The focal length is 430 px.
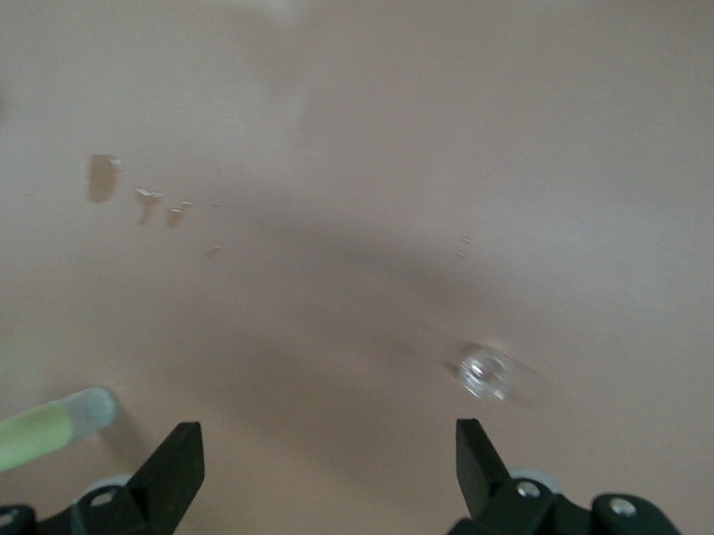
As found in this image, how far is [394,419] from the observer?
1.881 feet

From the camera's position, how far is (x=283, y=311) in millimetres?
619

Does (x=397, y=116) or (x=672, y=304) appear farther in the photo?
(x=397, y=116)

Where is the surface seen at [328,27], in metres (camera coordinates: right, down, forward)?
(-0.042, -0.326, 0.578)

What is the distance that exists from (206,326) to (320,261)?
21.6 cm

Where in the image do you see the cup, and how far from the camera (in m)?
(484, 375), 0.534 m

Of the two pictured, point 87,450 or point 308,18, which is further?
point 87,450

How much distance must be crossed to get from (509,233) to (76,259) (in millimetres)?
708

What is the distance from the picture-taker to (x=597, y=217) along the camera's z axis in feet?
1.60

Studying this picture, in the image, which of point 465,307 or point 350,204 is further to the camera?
point 350,204

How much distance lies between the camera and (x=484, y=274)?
529 millimetres

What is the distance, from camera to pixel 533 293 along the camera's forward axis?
1.679 ft

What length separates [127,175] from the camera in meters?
0.70

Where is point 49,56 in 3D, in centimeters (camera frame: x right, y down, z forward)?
(-53.8, -37.0, 74.2)

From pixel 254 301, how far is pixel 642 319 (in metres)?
0.49

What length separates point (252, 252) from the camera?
63.1 cm

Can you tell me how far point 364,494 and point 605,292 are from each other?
0.41 m

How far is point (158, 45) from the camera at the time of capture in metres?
0.67
